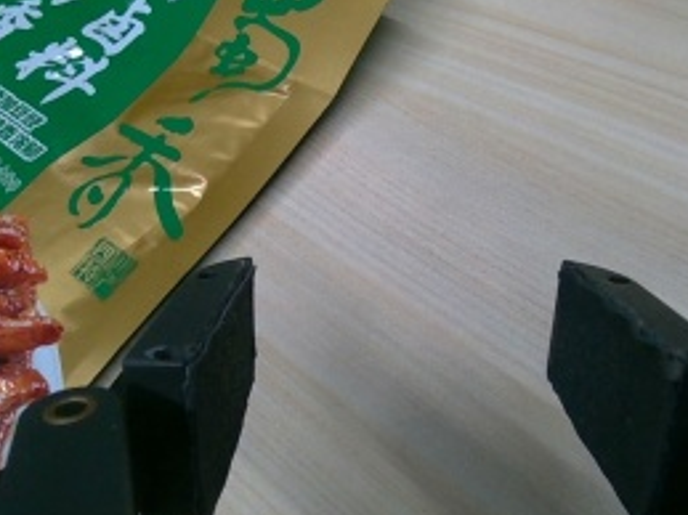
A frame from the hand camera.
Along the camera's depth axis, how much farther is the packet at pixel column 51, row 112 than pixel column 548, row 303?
Along the optical axis, the packet at pixel column 51, row 112 is offset behind pixel column 548, row 303 by 4.4 cm.

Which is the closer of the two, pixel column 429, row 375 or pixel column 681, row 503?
In the comparison between pixel column 429, row 375 and pixel column 681, row 503, the closer to the camera is pixel column 681, row 503.

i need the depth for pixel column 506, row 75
The estimated depth of pixel column 506, row 75 from the camera is 16.5 cm.

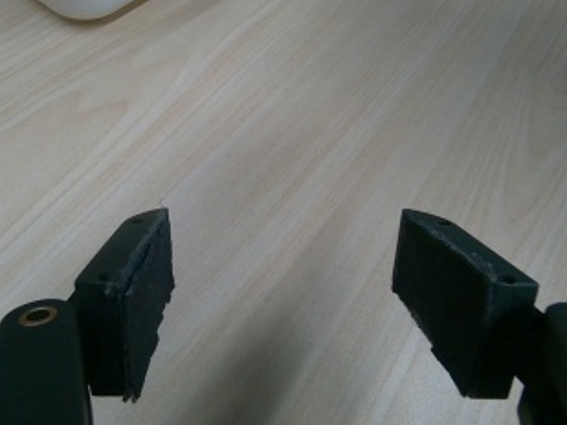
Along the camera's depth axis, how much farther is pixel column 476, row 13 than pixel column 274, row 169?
Along the optical axis, pixel column 476, row 13 is offset behind pixel column 274, row 169 by 7.7 cm.

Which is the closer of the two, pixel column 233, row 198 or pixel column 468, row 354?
In the comparison between pixel column 233, row 198 and pixel column 468, row 354, the closer to the camera is pixel column 468, row 354.

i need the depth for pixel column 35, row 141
The estimated depth of pixel column 35, row 141 from the camera is 16.0 cm.

